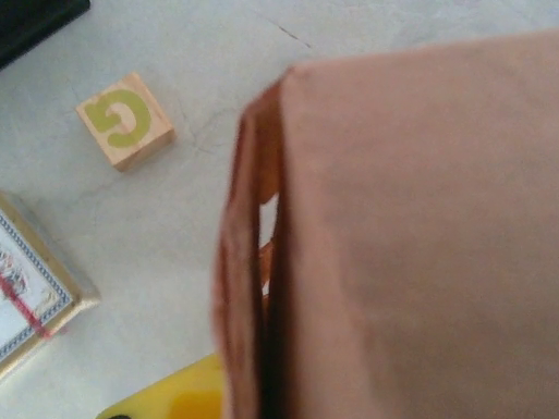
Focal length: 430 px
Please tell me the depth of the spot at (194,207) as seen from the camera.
18.4 cm.
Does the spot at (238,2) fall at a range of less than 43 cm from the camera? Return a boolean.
True
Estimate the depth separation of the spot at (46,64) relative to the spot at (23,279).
3.2 cm.
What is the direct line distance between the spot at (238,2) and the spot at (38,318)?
16.0 cm.
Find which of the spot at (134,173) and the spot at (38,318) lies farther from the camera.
The spot at (134,173).
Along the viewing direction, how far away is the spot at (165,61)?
19.3 cm.
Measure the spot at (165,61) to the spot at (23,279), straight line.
10.9 cm.
